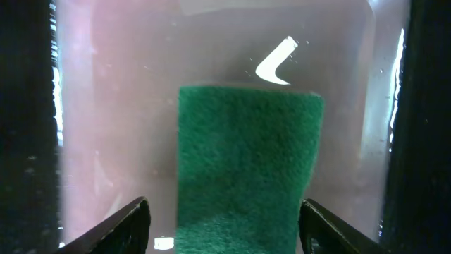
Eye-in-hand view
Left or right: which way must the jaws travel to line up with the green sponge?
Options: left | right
right
